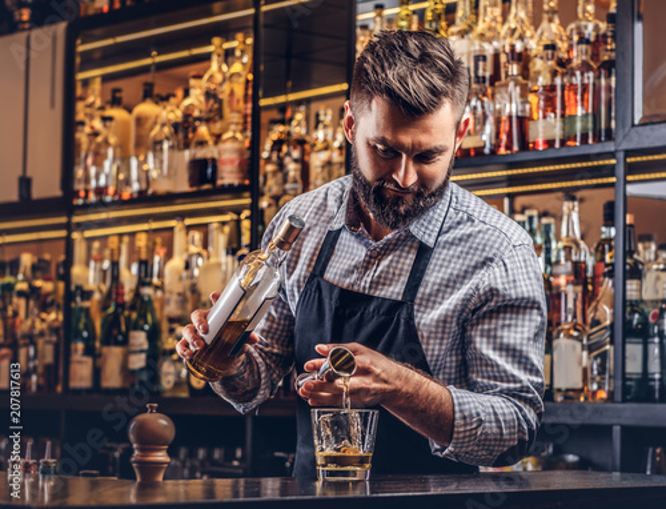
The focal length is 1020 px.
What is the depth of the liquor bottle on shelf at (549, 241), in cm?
267.0
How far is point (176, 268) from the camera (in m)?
3.340
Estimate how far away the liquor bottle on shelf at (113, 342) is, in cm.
340.3
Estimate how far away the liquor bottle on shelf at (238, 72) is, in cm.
334.6
